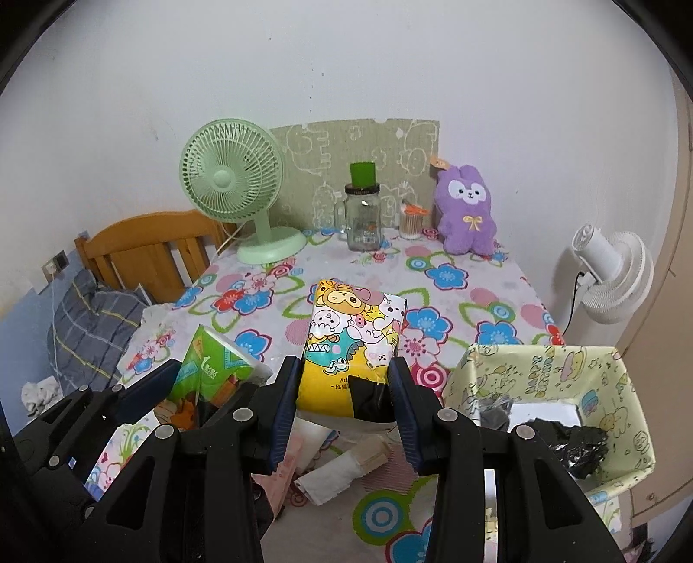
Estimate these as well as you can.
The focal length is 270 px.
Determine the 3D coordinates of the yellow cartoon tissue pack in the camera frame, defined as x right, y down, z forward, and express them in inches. (0.1, 0.8, 4.6)
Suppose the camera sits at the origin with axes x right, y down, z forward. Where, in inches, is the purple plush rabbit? (10.0, -6.8, 19.7)
